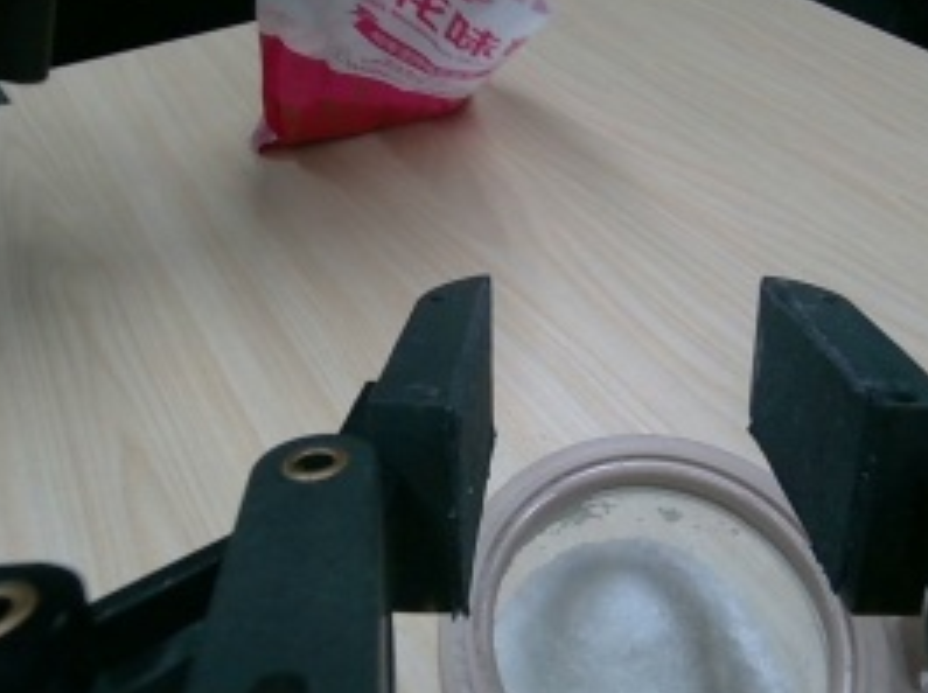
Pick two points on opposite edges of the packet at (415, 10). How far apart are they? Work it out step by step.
True size ≈ 11.8 cm
Edge pixels: (257, 10), (544, 10)
Size in pixels = 544 − 257 = 287 px
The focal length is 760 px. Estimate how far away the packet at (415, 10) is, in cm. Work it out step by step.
Depth = focal length × true size / size in pixels = 760 × 11.8 / 287 = 31.2 cm
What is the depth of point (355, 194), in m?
0.38
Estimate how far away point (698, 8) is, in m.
0.56
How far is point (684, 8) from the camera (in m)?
0.56
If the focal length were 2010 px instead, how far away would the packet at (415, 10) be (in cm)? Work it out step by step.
Depth = focal length × true size / size in pixels = 2010 × 11.8 / 287 = 82.6 cm
